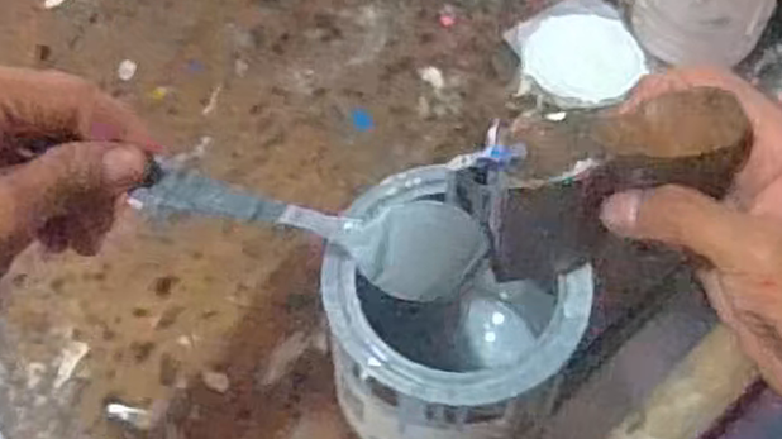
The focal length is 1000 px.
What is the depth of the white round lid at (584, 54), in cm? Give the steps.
Opposite edges: (520, 61), (647, 62)
True size ≈ 8.2 cm
Apparent size = √((647 - 520)² + (62 - 61)²) = 127 px
Distance from the camera = focal length × true size / apparent size = 1000 × 8.2 / 127 = 64.6 cm
